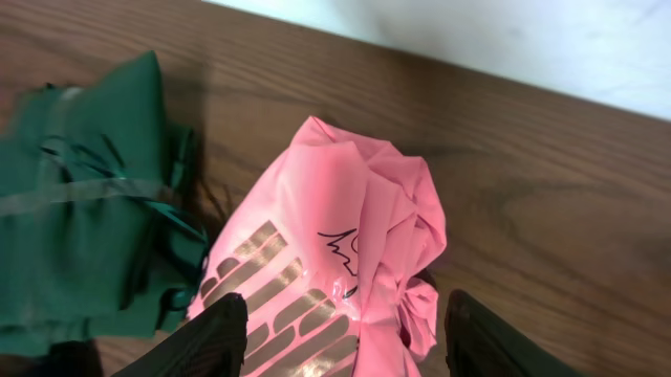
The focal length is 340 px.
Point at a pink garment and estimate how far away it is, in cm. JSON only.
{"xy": [331, 236], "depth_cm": 18.1}
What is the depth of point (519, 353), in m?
0.06
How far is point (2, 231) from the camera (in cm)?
20.5
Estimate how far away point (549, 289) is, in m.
0.22
